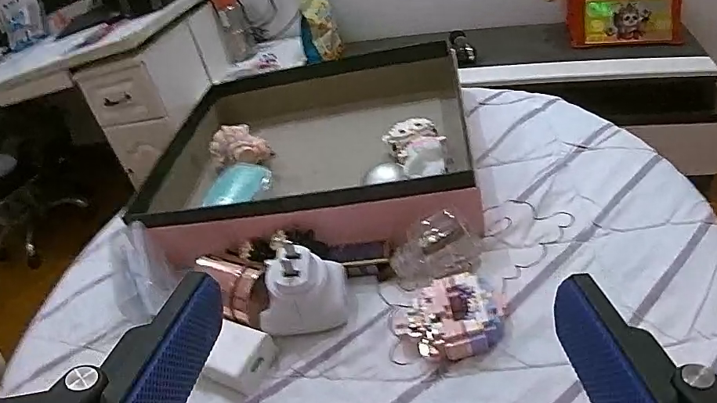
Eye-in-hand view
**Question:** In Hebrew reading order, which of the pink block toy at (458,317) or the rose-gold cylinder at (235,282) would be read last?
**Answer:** the rose-gold cylinder

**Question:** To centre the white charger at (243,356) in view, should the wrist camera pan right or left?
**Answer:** left

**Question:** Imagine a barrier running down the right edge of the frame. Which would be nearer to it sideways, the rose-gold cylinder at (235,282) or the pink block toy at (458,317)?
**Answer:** the pink block toy

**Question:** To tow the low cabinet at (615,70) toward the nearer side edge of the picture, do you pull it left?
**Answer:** no

